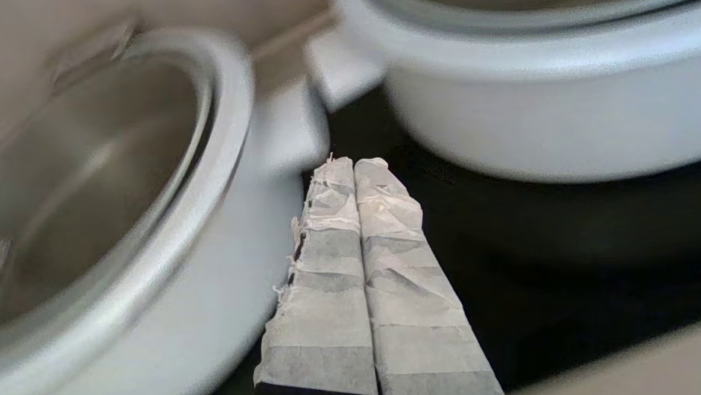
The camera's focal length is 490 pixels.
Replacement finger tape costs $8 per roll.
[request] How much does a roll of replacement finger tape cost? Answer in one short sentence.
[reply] A roll costs $8.
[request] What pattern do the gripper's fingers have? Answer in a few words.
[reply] Pale and grey bands
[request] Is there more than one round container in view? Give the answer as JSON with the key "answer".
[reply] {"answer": "yes"}
[request] How far away does the spot at pixel (670, 234) sit from the point where this was shot? Use a full sentence.
[reply] The distance from the camera to the spot at pixel (670, 234) is 0.287 m.
[request] I want to know how far the spot at pixel (183, 170) is from the small pot at (579, 101). Use a full sentence.
[reply] A straight line from the spot at pixel (183, 170) to the small pot at (579, 101) would be 0.225 m long.
[request] More than 0.5 m between the camera and the spot at pixel (183, 170)? Answer yes or no.
[reply] No
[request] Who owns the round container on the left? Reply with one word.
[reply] Unknown
